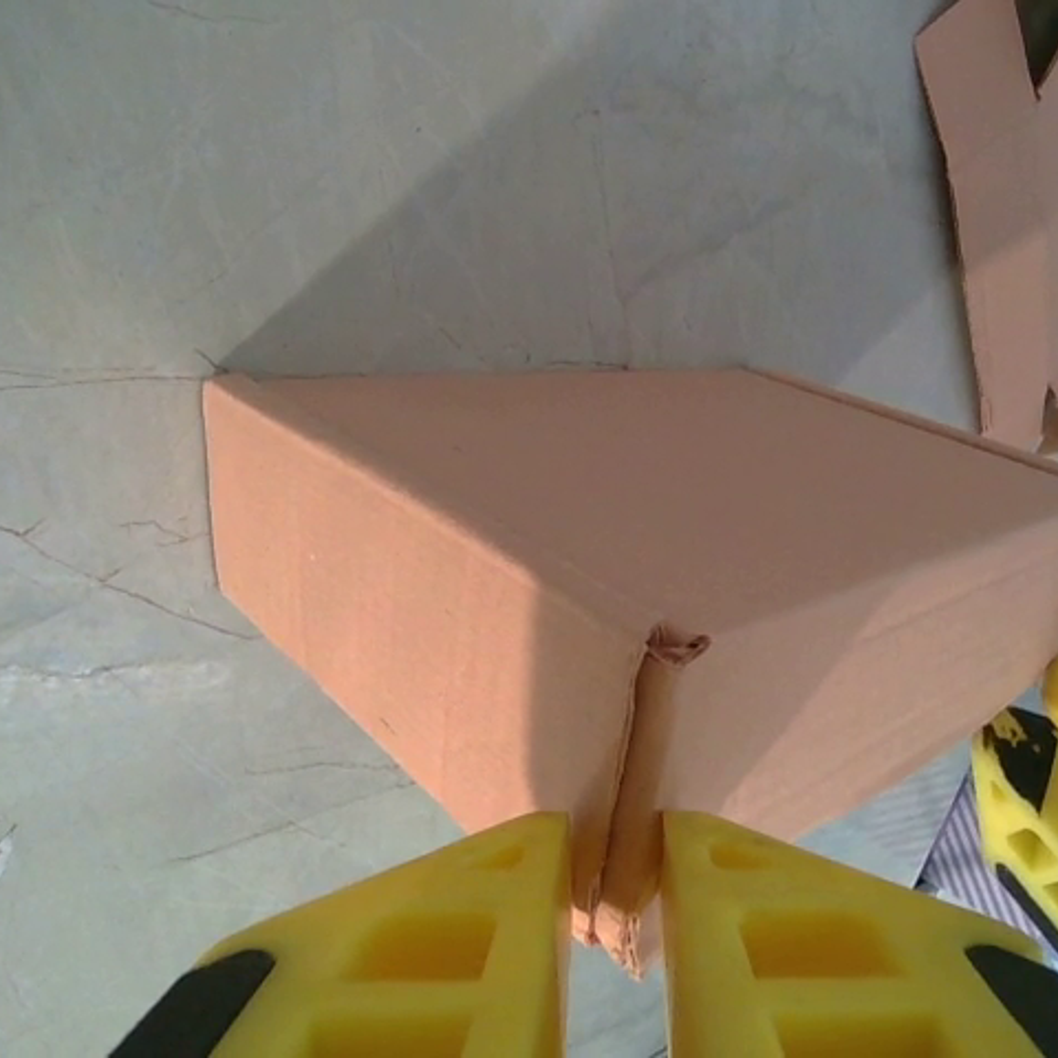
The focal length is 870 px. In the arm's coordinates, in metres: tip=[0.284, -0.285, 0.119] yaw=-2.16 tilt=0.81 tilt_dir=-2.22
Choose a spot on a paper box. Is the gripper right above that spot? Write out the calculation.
Paper box: pixel (607, 596)
Going straight down, the gripper lands at: (470, 751)
Error right in the picture: about 0.010 m
Error up in the picture: about 0.025 m
Picture right, in the arm's axes = (cos(yaw), sin(yaw)) = (cos(-2.16), sin(-2.16)) = (-0.556, -0.831)
Picture up, in the arm's axes = (-sin(yaw), cos(yaw)) = (0.831, -0.556)
Move = error right * picture right + error up * picture up = 0.010 * (-0.556, -0.831) + 0.025 * (0.831, -0.556) = (0.015, -0.022) m
Goal = tip + move = (0.284, -0.285) + (0.015, -0.022) = (0.299, -0.307) m
Length of the move = sqrt(0.015^2 + (-0.022)^2) = 0.027 m
Lined up (within 0.02 m)? 0.027 >= 0.02, so no
